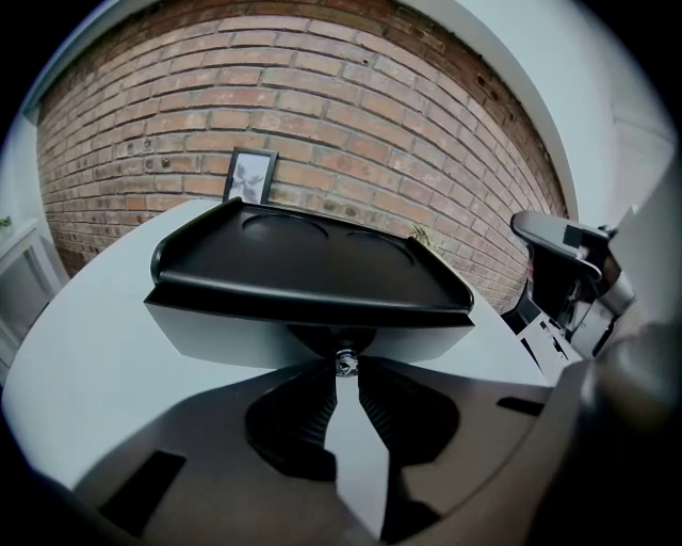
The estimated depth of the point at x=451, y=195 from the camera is 43.5 centimeters.
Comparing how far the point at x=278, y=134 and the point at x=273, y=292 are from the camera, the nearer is the point at x=273, y=292.
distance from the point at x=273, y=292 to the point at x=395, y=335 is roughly 8.9 centimeters
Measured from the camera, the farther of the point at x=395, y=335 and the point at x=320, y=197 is the point at x=320, y=197.
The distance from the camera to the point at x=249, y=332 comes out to 9.6 centimeters.
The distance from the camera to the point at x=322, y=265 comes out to 11.8 centimeters.
